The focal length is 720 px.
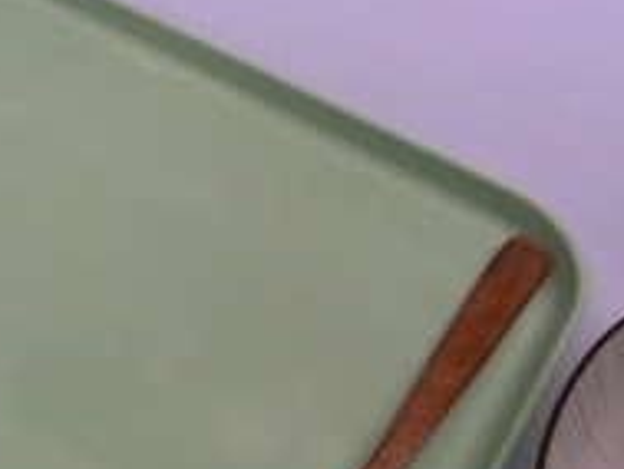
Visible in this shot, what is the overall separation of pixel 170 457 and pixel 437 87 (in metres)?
0.18

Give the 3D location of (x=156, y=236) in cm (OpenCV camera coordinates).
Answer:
(-5.2, 0.1, 23.3)

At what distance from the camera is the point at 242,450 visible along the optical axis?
0.19 metres

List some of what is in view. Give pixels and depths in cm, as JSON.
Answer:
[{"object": "spoon", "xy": [417, 427], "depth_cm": 19.4}, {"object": "tray", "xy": [21, 213], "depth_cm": 23.4}]

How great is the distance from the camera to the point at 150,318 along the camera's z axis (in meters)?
0.21

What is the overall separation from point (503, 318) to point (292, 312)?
6.3cm

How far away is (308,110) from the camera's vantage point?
10.54 inches

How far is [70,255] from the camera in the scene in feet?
0.74

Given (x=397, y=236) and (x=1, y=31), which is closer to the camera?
(x=397, y=236)

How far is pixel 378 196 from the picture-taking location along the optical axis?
9.90 inches

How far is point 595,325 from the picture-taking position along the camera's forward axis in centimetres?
23.2

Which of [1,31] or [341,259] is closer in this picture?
[341,259]

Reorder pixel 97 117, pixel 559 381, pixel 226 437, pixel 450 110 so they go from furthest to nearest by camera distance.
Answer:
1. pixel 450 110
2. pixel 97 117
3. pixel 559 381
4. pixel 226 437

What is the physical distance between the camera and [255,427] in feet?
0.65

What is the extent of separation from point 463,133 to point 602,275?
0.235ft

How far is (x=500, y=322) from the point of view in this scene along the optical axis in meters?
0.22

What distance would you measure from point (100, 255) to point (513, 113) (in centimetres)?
16.4

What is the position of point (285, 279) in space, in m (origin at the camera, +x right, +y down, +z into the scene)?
(-0.009, 0.014, 0.227)
